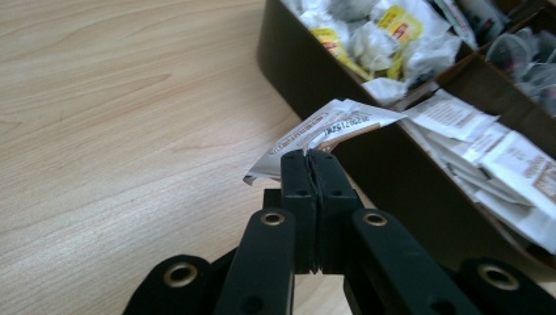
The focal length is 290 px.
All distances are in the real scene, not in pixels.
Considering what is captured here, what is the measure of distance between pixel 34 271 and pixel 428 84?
0.25 meters

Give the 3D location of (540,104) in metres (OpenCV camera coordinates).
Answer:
(0.205, -0.042, 0.220)

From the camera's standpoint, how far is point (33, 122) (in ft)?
0.54

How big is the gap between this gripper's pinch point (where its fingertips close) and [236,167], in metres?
0.08

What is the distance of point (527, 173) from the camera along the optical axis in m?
0.18

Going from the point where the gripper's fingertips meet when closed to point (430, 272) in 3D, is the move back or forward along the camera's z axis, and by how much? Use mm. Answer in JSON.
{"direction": "back", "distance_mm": 61}

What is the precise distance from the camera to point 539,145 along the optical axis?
0.21m

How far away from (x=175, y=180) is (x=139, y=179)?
20 millimetres

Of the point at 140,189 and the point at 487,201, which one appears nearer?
the point at 140,189

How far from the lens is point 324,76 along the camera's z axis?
0.561ft

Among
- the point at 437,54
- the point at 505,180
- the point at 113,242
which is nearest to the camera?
the point at 113,242

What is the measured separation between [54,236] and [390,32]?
257mm

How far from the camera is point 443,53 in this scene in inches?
7.76

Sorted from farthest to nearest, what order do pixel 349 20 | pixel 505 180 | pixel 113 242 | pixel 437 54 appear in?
pixel 349 20 → pixel 437 54 → pixel 505 180 → pixel 113 242

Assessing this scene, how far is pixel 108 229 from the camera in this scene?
15.0cm

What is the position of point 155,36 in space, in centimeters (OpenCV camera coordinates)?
(-9.4, -9.3, 21.6)

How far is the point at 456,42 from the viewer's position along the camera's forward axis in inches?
8.04

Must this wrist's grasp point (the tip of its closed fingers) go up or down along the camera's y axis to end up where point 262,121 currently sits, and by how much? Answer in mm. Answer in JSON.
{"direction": "up", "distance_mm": 33}

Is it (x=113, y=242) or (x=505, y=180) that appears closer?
(x=113, y=242)

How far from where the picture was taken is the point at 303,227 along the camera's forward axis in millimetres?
79

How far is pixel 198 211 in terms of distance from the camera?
164 mm

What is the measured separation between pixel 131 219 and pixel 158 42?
135mm

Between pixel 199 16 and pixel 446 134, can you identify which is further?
pixel 199 16

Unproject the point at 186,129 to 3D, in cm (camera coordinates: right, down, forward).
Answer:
(-6.0, -1.9, 18.7)

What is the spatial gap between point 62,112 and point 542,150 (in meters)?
0.33

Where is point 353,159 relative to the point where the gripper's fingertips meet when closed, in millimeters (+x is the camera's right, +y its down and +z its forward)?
(39, -6, 72)

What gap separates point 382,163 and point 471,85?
0.13 m
